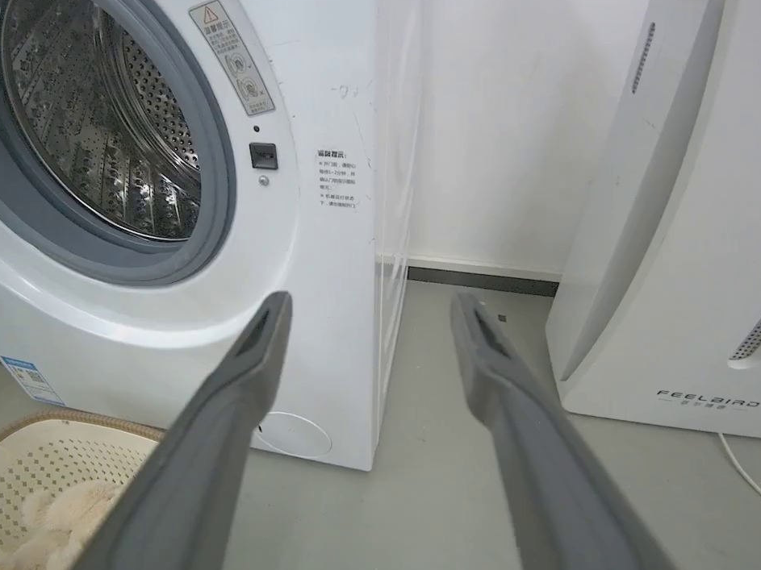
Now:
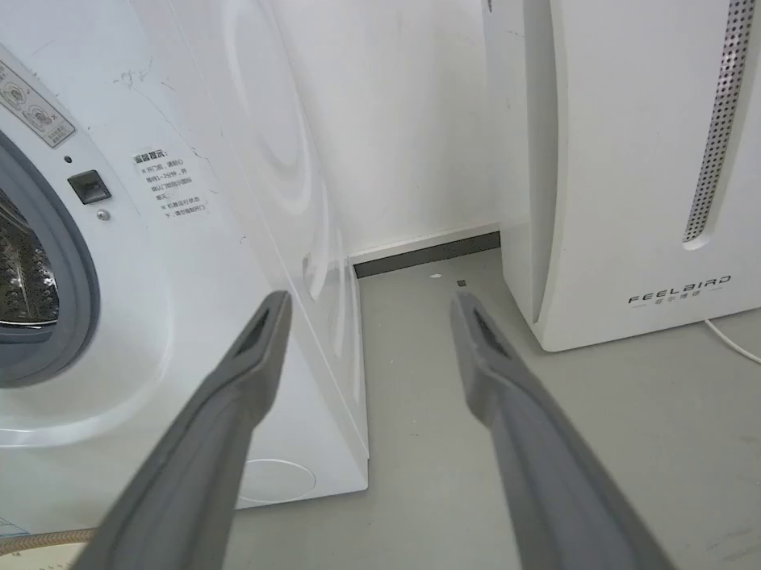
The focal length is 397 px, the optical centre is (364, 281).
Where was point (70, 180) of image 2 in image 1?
[251, 145]
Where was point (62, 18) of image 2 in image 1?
[314, 27]
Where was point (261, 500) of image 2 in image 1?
[276, 447]
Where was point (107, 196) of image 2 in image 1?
[274, 168]
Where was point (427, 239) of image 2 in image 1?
[484, 266]
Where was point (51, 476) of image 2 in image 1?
[112, 366]
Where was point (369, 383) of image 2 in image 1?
[393, 379]
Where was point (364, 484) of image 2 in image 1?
[369, 466]
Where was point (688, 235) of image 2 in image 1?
[736, 354]
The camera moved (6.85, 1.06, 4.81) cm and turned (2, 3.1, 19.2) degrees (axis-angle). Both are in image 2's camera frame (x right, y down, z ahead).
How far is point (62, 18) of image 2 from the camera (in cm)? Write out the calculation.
In image 1: (314, 27)
Lens distortion: too large to triangulate
Depth by eye: about 20.9 cm
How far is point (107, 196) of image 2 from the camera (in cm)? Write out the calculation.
In image 1: (274, 168)
Lens distortion: small
With the camera's turn undone = (274, 168) rotated by (-2, -3.1, -19.2) degrees = (222, 221)
Shift in x = 222 - 107 = 115 px
Pixels from centre = 222 - 364 = -142 px
Depth = (focal length * move right - pixels from centre * move ahead) / shift = (397 * 6.85 - (-142) * 4.81) / 115 = (2719.45 - (-683.02)) / 115 = 3402.47 / 115 = 29.6 cm
